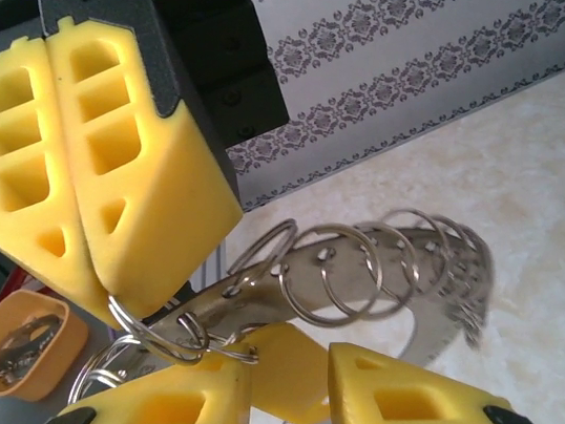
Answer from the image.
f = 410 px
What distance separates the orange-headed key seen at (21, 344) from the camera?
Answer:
Approximately 31.4 in.
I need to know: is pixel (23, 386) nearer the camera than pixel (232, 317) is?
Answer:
No.
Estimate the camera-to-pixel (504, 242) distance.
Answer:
Approximately 20.5 in.
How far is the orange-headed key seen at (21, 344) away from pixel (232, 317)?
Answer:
Approximately 34.6 in.
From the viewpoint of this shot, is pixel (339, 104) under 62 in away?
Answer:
Yes.
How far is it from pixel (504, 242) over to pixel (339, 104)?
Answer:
Approximately 14.5 in.
